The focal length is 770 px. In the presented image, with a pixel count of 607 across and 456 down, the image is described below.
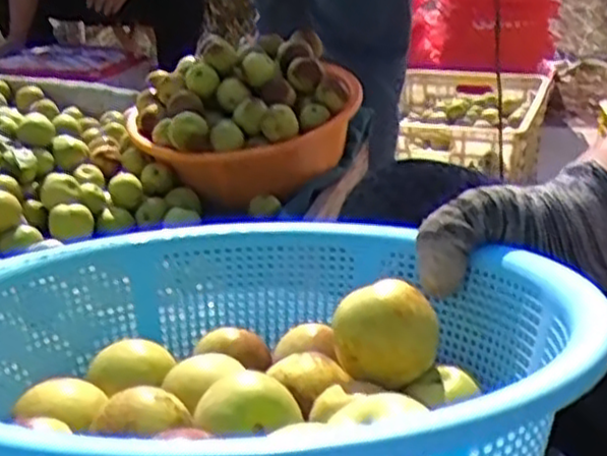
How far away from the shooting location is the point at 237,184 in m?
0.81

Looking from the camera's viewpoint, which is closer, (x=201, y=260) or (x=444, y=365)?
(x=444, y=365)

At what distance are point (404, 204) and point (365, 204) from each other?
0.03m

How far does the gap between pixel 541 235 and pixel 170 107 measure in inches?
21.88

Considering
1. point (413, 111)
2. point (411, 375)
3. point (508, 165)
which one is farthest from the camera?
point (413, 111)

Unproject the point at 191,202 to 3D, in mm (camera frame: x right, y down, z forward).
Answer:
(-117, -27, 804)

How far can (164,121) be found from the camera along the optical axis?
819 mm

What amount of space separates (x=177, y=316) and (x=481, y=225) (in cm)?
16.8

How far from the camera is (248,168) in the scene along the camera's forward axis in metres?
0.81

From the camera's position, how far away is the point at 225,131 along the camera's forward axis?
2.627 ft

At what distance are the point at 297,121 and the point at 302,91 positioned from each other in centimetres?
4.7

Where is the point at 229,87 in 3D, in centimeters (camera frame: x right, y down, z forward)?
(-8.2, -15.6, 85.3)

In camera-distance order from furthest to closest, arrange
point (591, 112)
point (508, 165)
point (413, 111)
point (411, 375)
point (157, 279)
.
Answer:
point (591, 112) → point (413, 111) → point (508, 165) → point (157, 279) → point (411, 375)

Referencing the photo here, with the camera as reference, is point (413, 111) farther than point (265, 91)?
Yes

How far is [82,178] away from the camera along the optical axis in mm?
812

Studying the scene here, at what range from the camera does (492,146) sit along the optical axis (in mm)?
1456

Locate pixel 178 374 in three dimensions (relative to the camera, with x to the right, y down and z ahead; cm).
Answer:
(-5.7, 6.6, 34.9)

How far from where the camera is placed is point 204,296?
42.0 centimetres

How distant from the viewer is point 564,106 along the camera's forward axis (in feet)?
8.21

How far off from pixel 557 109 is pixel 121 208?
1979 millimetres

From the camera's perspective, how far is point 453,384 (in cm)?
33.1

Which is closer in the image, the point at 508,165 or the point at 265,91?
the point at 265,91

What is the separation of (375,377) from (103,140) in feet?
2.23
